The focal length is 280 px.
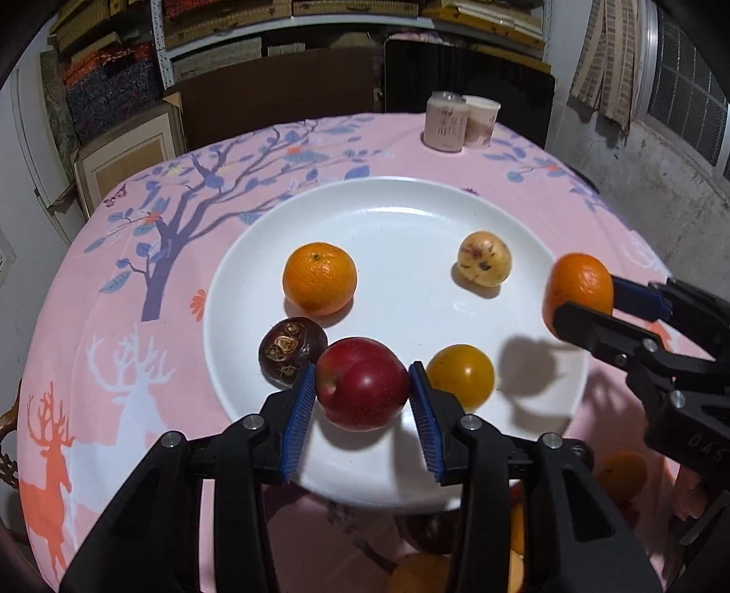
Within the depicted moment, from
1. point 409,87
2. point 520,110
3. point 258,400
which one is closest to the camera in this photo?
point 258,400

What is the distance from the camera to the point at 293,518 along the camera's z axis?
0.376 feet

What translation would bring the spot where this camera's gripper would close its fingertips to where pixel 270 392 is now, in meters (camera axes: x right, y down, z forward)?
(-0.050, 0.016, 0.014)

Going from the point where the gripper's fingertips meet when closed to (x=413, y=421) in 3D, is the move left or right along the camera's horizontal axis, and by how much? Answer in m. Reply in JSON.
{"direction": "right", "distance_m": 0.029}

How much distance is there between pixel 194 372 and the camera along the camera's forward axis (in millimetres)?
165

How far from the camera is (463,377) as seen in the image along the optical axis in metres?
0.125

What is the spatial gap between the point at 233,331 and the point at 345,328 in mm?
71

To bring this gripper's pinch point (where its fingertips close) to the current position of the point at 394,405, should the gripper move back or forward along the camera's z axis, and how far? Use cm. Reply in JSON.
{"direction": "back", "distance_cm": 2.4}

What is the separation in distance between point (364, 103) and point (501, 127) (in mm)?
781

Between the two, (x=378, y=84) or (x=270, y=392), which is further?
(x=378, y=84)

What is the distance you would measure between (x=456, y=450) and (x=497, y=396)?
0.100 meters

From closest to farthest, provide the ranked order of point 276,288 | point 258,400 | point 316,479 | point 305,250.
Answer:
point 316,479, point 258,400, point 305,250, point 276,288

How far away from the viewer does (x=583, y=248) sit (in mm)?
243

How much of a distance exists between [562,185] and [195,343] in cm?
50.0

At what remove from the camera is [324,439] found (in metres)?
0.133

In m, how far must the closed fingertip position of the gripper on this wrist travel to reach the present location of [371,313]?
0.065

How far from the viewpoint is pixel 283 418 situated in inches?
3.21

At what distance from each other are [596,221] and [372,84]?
3.622 ft

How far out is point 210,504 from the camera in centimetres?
11.4

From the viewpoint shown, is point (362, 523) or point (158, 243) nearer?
point (362, 523)

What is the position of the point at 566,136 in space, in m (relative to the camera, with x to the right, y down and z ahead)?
(1.180, -0.943, 1.069)

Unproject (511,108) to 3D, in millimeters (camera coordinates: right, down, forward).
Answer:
(780, -995, 1040)

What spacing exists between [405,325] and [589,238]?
0.899ft

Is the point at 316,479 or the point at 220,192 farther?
the point at 220,192

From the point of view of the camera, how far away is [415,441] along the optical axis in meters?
0.136

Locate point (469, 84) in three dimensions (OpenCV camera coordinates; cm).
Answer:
(54.6, -108.6, 101.6)

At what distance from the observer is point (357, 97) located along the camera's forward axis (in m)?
0.985
